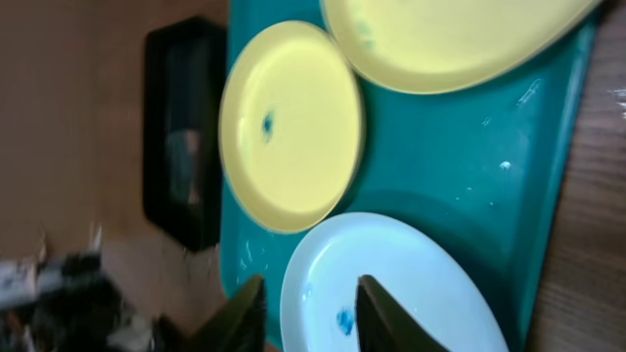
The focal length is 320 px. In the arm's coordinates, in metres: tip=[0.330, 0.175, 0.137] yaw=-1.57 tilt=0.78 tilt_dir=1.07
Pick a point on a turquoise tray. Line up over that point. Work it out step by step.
Turquoise tray: pixel (460, 174)
Spot straight below the gripper: (459, 215)
Error right in the image ~ -0.001 m
Error up in the image ~ 0.027 m
Image right, in the arm's axes = (cos(yaw), sin(yaw)) = (cos(-1.57), sin(-1.57)) = (0.001, -1.000)
Image up, in the arm's axes = (-sin(yaw), cos(yaw)) = (1.000, 0.001)
Move = error right * image right + error up * image up = -0.001 * (0.001, -1.000) + 0.027 * (1.000, 0.001) = (0.027, 0.001) m
New position = tip + move = (0.330, 0.175) + (0.027, 0.001) = (0.357, 0.176) m
Length of the move = sqrt(0.027**2 + 0.001**2) = 0.027 m
Already lined up (within 0.02 m)? 0.027 >= 0.02, so no
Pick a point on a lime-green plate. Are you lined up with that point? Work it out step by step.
Lime-green plate: pixel (290, 115)
Spot straight below the gripper: (459, 215)
Error right in the image ~ -0.155 m
Error up in the image ~ 0.073 m
Image right, in the arm's axes = (cos(yaw), sin(yaw)) = (cos(-1.57), sin(-1.57)) = (0.001, -1.000)
Image up, in the arm's axes = (-sin(yaw), cos(yaw)) = (1.000, 0.001)
Move = error right * image right + error up * image up = -0.155 * (0.001, -1.000) + 0.073 * (1.000, 0.001) = (0.073, 0.155) m
New position = tip + move = (0.330, 0.175) + (0.073, 0.155) = (0.403, 0.330) m
Length of the move = sqrt(0.073**2 + 0.155**2) = 0.171 m
Lined up (within 0.02 m)? 0.171 >= 0.02, so no
